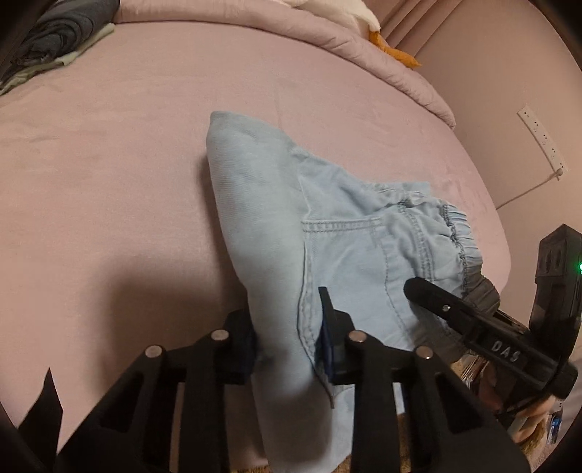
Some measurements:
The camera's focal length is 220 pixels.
Input: Measure the straight-line distance from the point at x=234, y=396 to the pink bedsheet at x=108, y=153.
Output: 0.183 m
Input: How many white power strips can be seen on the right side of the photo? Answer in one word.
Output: One
Input: distance the spot at x=346, y=262 and the folded light-blue denim pants at x=327, y=233
Output: 0.024 m
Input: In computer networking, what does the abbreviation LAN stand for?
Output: Local area network
Input: I'm trying to tell which is farther from the camera, the point at x=321, y=428 or the folded light-blue denim pants at x=327, y=233.
Output: the folded light-blue denim pants at x=327, y=233
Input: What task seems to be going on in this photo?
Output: Someone seems to be folding or handling clothes on a bed.
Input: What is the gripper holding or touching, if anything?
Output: Light-blue denim garment
